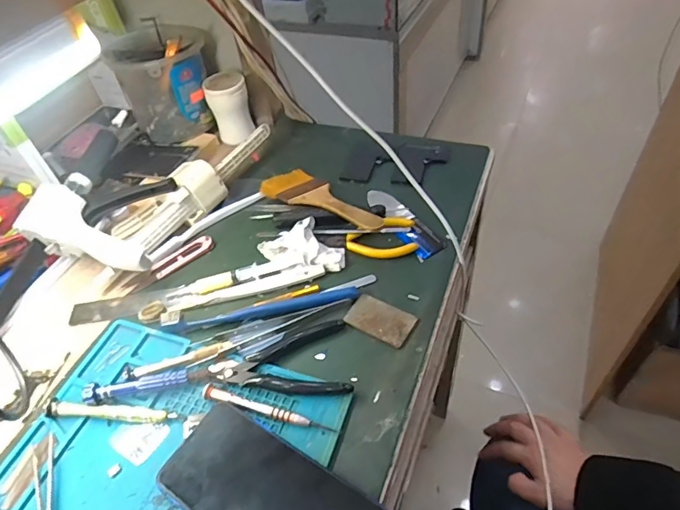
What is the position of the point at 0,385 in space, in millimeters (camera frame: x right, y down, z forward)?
(-307, 118, 426)

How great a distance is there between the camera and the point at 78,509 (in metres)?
0.346

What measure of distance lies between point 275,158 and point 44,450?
406 mm

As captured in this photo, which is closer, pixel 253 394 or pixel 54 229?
pixel 253 394

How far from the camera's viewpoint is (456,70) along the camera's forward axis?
85.41 inches

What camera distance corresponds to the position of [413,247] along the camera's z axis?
0.481 m

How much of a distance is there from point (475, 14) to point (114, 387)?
6.880ft

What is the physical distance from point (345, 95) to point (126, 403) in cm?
105.9

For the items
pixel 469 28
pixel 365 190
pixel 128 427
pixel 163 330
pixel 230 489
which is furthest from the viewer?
pixel 469 28

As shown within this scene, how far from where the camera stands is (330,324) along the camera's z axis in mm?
437

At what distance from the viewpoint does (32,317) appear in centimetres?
47.4

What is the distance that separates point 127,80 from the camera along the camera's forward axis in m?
0.585

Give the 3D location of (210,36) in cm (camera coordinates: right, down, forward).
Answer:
(-17.2, -29.2, 62.9)

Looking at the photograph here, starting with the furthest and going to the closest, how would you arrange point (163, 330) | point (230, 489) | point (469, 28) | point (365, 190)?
point (469, 28) → point (365, 190) → point (163, 330) → point (230, 489)

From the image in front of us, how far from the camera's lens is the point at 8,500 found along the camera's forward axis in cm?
35.5

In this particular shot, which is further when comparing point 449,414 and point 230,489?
point 449,414

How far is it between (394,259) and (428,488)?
77.5 centimetres

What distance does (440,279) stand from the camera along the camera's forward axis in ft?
1.496

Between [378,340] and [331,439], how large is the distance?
97 millimetres

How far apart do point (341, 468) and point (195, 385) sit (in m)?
0.145

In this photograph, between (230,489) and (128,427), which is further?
(128,427)

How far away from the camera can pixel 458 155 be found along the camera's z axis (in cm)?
57.6

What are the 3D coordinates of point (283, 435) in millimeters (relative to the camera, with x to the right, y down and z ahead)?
(-43, 140, 365)
